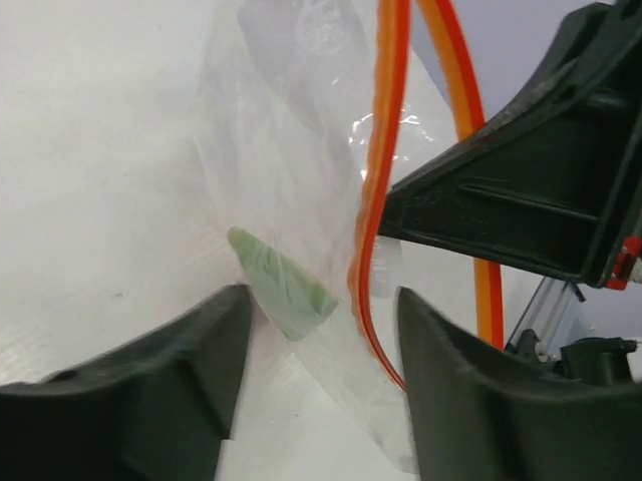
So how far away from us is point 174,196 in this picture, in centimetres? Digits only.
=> 36.4
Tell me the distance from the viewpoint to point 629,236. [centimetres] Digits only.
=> 14.4
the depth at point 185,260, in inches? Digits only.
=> 13.8
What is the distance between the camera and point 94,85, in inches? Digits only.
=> 14.1
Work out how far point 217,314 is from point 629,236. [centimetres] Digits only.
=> 13.7
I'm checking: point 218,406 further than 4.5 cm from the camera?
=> Yep
